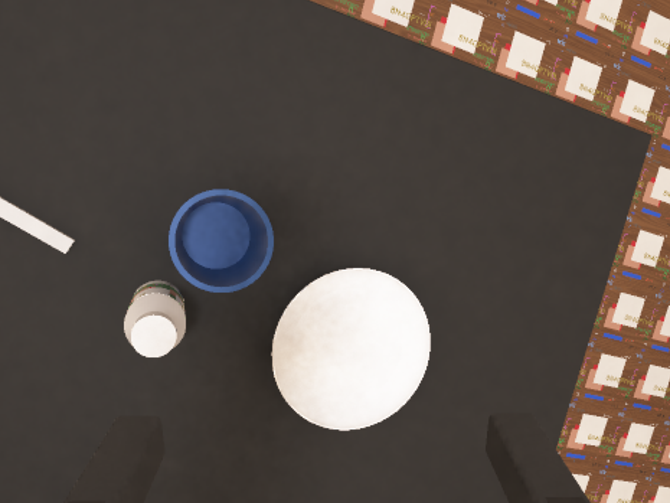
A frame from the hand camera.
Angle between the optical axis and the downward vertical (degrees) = 17 deg
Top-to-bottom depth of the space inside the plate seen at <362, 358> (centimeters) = 1.7 centimetres
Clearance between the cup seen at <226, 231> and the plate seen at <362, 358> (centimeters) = 4.9 centimetres
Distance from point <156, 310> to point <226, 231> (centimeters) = 11.9 centimetres
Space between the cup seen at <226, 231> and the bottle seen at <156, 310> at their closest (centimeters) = 1.7 centimetres
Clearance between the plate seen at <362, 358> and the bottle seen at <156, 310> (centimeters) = 8.2 centimetres
